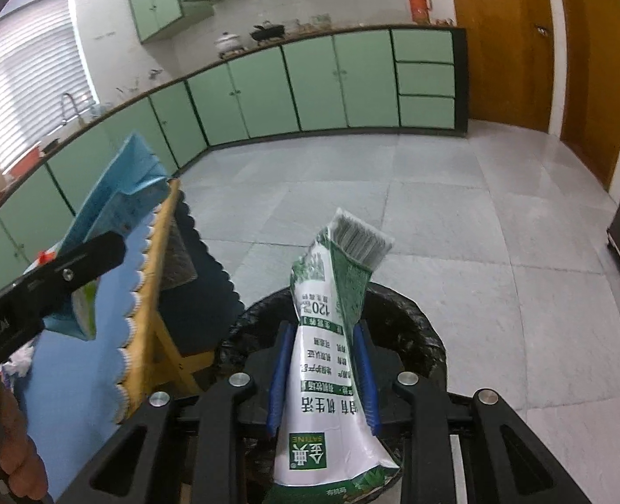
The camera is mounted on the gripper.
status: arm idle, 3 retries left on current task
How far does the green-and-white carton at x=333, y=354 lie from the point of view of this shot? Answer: Approx. 0.090m.
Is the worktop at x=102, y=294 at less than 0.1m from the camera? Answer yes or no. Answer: No.
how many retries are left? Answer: There are 3 retries left.
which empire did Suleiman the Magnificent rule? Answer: the Ottoman Empire
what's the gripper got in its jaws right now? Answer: a crumpled green-and-white carton
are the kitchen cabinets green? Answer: Yes, the cabinets are pale green.
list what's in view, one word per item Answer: gripper, carton, bin, table, cabinets, counter, tap, blinds, pan, pot, doors, floor, hand
